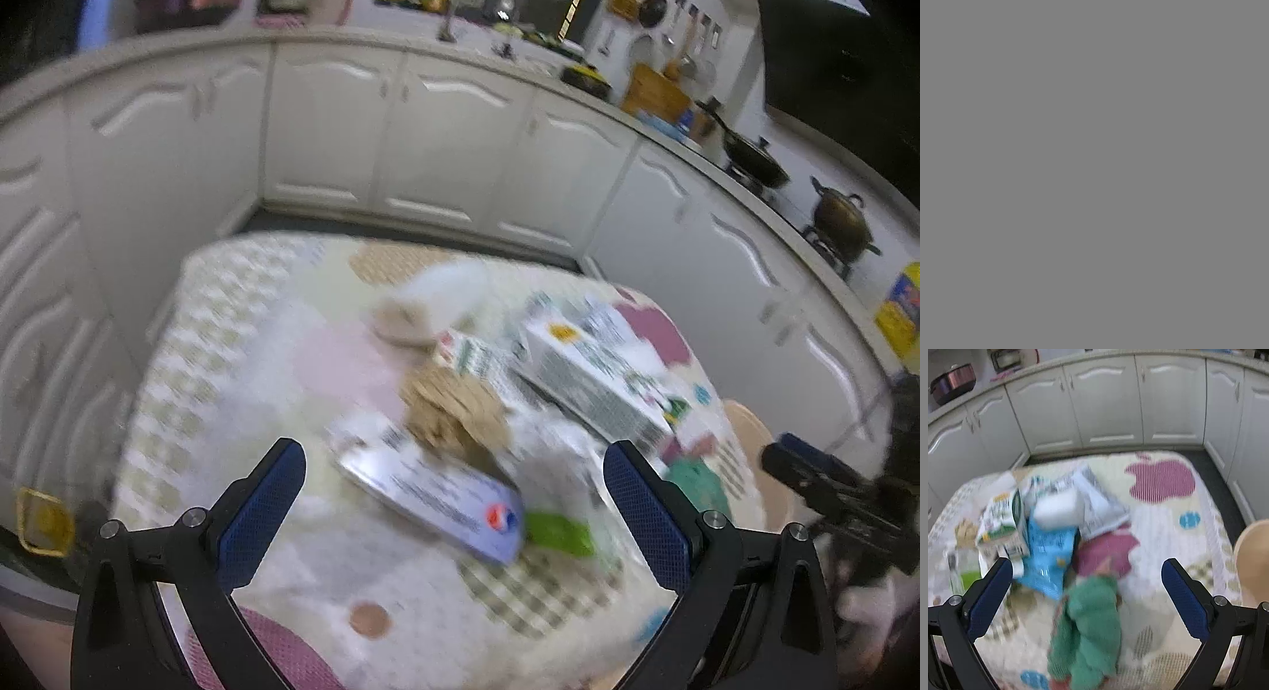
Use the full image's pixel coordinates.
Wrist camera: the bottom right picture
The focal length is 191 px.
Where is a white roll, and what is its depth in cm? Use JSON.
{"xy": [1057, 511], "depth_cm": 22.4}
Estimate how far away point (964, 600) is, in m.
0.07
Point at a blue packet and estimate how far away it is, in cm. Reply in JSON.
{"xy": [1048, 551], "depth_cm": 20.5}
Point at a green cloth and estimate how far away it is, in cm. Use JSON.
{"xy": [1091, 622], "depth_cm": 14.3}
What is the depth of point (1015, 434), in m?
1.32
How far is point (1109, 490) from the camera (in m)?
0.32
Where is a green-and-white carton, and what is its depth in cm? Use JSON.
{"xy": [1003, 520], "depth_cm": 18.6}
